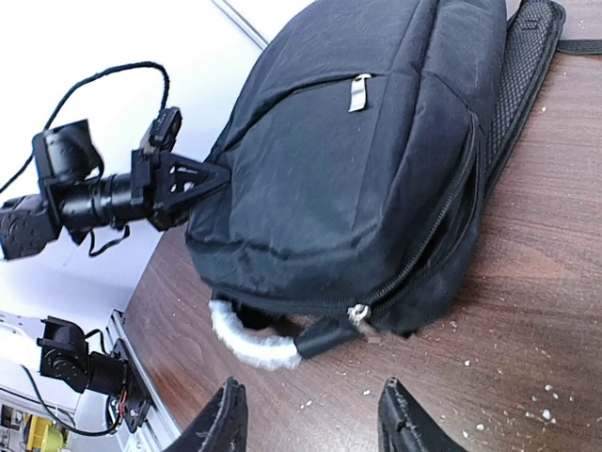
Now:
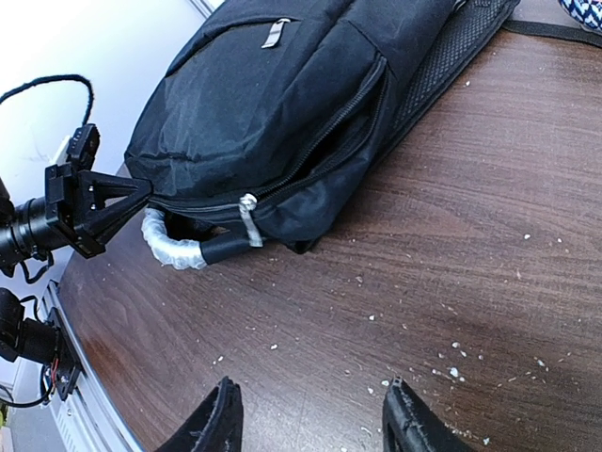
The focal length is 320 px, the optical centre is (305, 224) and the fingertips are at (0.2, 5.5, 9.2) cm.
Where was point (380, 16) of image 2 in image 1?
[458, 62]
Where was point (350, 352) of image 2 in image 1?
[445, 397]
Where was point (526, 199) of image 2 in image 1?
out of view
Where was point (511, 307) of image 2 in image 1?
[599, 348]
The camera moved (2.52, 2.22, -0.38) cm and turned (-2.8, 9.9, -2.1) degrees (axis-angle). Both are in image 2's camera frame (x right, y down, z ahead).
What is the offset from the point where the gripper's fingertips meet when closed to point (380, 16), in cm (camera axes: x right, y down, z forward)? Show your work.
Match in image 1: (458, 62)
Lens distortion: too large to triangulate
Estimated depth ≈ 19.1 cm
Right of the camera ≈ 5.4 cm
Down from the camera ≈ -14.8 cm
Offset = (right, down, depth) - fingertips = (5.4, -14.8, 19.1) - (0.2, 5.5, 9.2) = (5.2, -20.3, 9.9) cm
Would closing now pinch that exact spot? no
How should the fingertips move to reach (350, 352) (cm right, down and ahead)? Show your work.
Match in image 1: (445, 397)
Lens distortion: too large to triangulate
Estimated depth ≈ 18.4 cm
Right of the camera ≈ 2.7 cm
Down from the camera ≈ 7.9 cm
Offset = (right, down, depth) - fingertips = (2.7, 7.9, 18.4) - (0.2, 5.5, 9.2) = (2.5, 2.4, 9.2) cm
Would closing now pinch that exact spot? no
